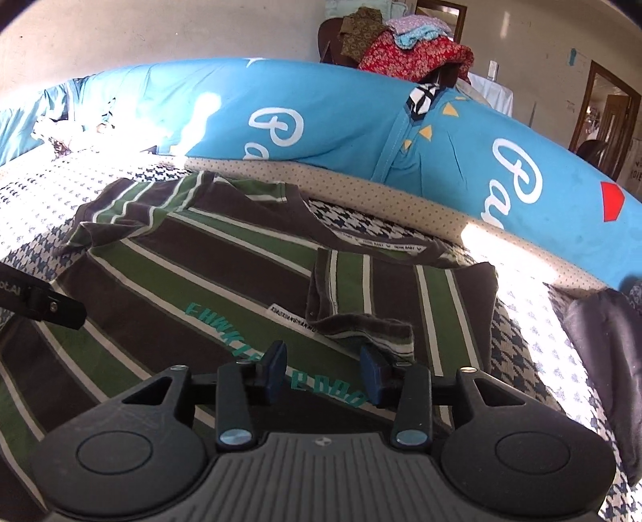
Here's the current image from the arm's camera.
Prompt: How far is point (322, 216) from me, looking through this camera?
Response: around 32.6cm

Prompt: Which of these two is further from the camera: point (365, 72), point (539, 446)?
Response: point (365, 72)

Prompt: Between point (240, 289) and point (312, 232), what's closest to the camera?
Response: point (240, 289)

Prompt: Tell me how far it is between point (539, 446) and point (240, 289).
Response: around 20.9cm

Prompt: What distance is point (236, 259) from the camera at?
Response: around 24.1cm

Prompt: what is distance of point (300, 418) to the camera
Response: around 15.9cm

